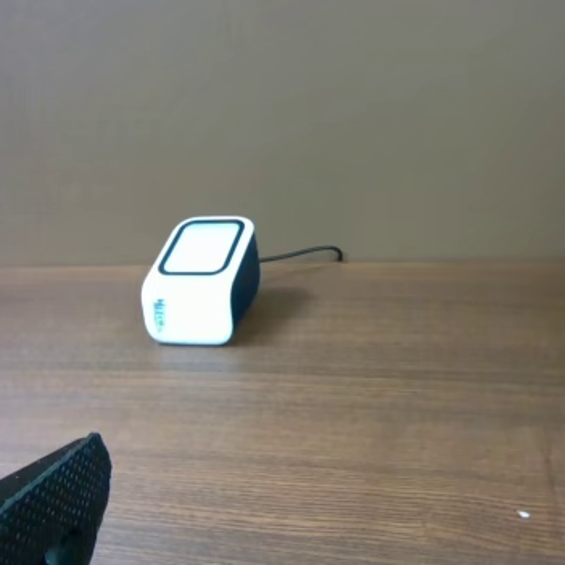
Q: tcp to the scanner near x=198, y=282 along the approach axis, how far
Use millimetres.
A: 356 millimetres
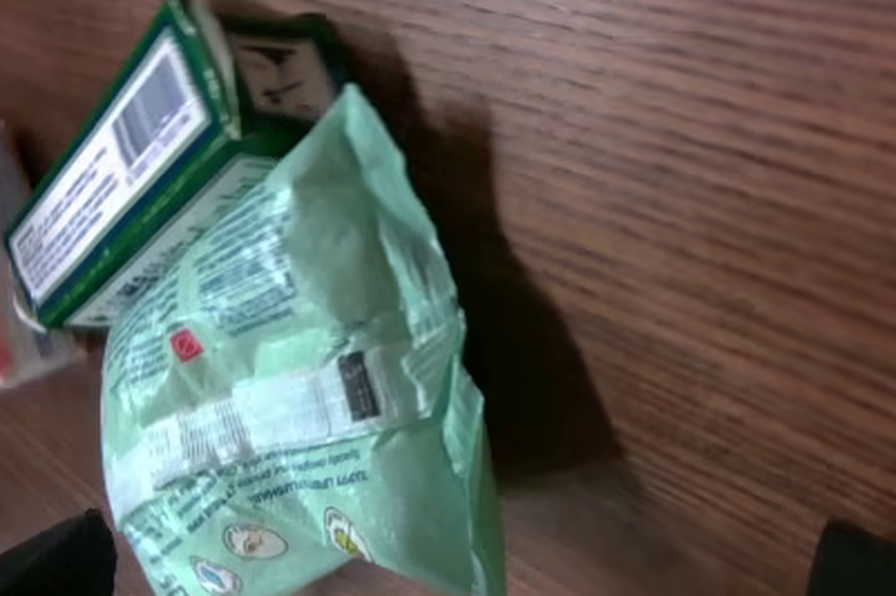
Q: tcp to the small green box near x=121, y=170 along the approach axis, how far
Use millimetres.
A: 57 millimetres
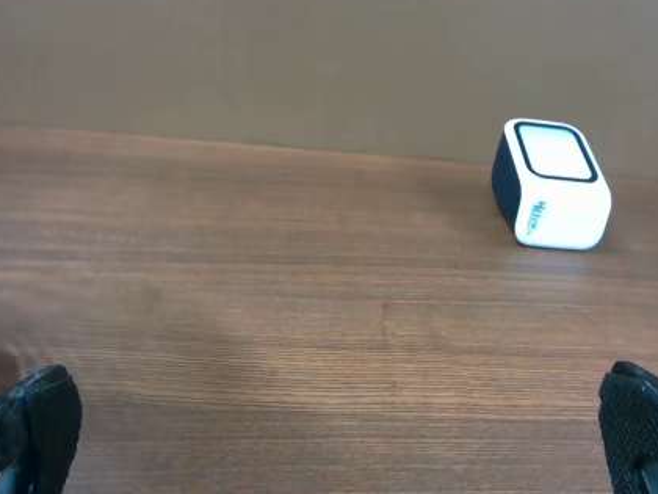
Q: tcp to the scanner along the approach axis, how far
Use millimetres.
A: 361 millimetres
